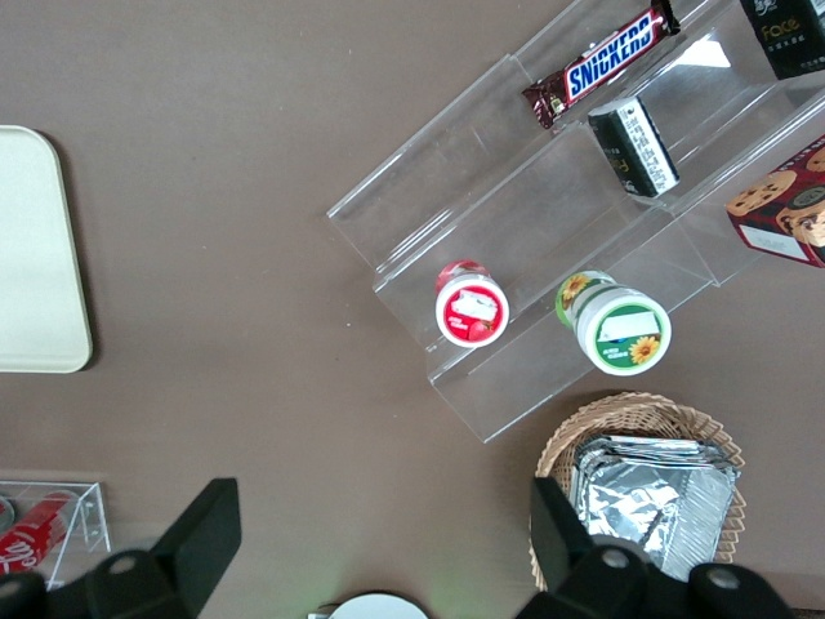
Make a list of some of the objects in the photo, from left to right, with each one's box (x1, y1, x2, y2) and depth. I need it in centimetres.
clear acrylic display stand: [0, 481, 111, 591]; 63.5 cm
red soda can: [0, 491, 77, 574]; 54.4 cm
white plastic tray: [0, 125, 92, 373]; 55.8 cm
clear acrylic display stand: [329, 0, 825, 441]; 51.2 cm
white round object: [436, 273, 509, 348]; 37.2 cm
chocolate bar: [522, 0, 679, 129]; 45.1 cm
wicker basket: [530, 393, 745, 591]; 53.6 cm
white green plastic jar: [556, 271, 672, 377]; 31.0 cm
silver foil package: [570, 436, 739, 582]; 52.8 cm
small black box: [588, 97, 679, 197]; 36.4 cm
red cookie box: [726, 135, 825, 268]; 31.3 cm

